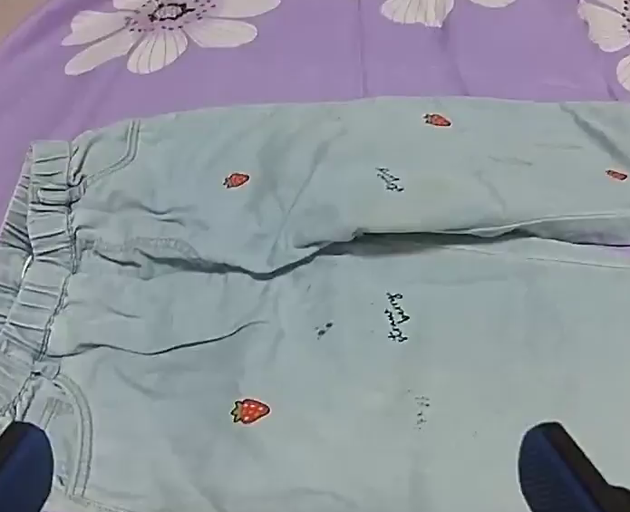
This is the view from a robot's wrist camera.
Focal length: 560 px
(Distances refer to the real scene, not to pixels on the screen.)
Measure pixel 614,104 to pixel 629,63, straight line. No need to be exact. About 0.10 m.
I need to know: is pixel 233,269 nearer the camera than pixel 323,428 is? no
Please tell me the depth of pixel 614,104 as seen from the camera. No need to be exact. It's roughly 0.46 m from the lens.
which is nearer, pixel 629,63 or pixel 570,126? Pixel 570,126 sits closer.
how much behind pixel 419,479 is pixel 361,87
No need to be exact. Approximately 0.22 m.
